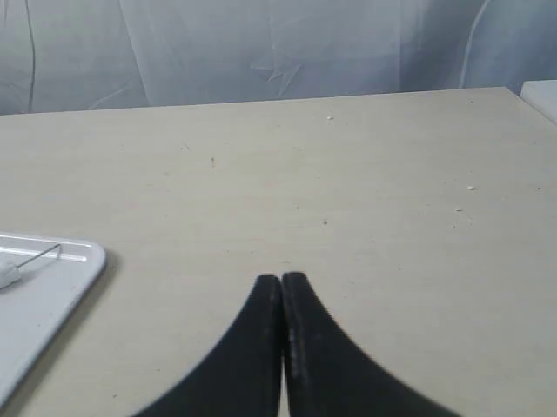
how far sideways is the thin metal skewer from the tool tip 0.202 m to the left
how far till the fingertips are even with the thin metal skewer roughly 0.259 m
